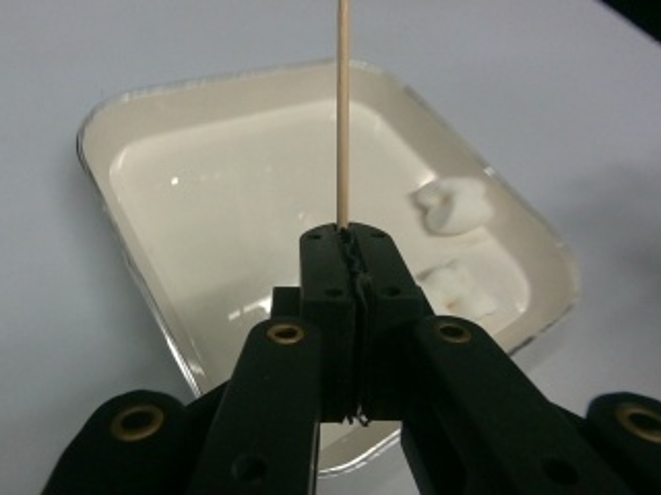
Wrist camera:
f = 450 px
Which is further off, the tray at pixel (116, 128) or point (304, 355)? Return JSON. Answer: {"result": "tray at pixel (116, 128)"}
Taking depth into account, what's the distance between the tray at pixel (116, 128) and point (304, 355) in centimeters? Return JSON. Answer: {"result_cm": 13.8}
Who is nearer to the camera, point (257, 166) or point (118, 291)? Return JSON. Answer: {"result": "point (118, 291)"}
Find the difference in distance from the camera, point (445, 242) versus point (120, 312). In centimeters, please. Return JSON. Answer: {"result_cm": 5.4}
